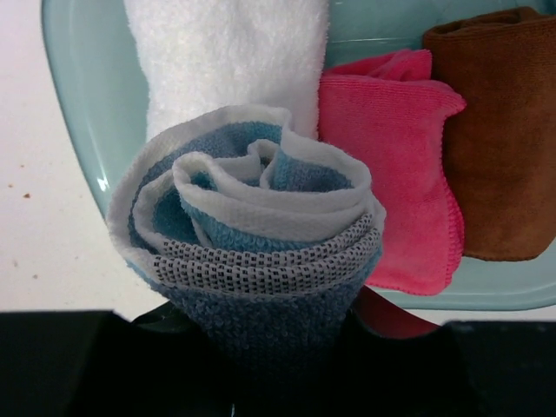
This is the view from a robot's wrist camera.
**How far is the pink towel at x=395, y=174 from where the picture was taken? In cm, please. Round it. Answer in JSON.**
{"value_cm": 20}

**Which sits closer to the camera, the rolled light-blue towel at x=252, y=234 or the brown towel at x=495, y=130, in this frame? Answer in JSON.**
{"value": "rolled light-blue towel"}

**Let me know the depth of the white towel at x=230, y=52. In cm, please. Round it. Answer in JSON.**
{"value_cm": 17}

**At what distance from the camera does the teal tub at x=69, y=104 appear? In cm, please. Round it. Answer in JSON.**
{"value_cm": 21}

